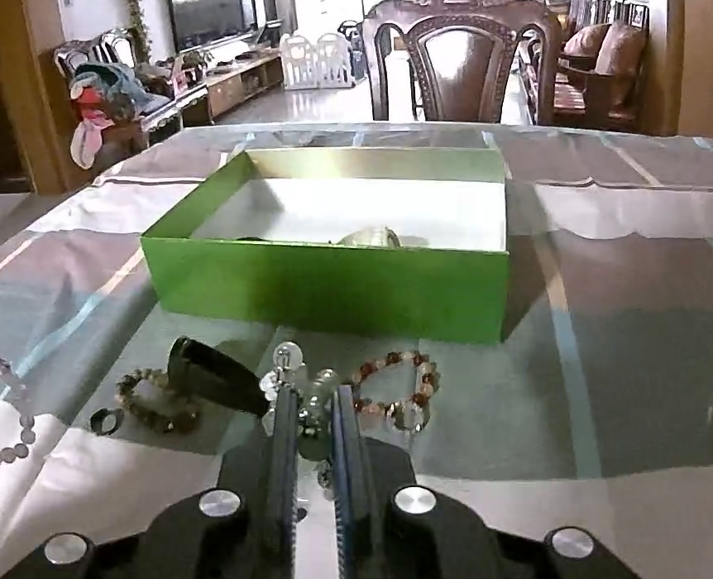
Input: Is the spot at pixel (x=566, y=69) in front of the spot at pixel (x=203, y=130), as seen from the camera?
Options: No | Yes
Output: No
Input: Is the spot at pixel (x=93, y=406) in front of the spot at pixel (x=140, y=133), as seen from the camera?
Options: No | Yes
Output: Yes
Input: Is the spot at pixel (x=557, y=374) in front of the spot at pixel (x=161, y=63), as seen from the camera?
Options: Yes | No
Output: Yes
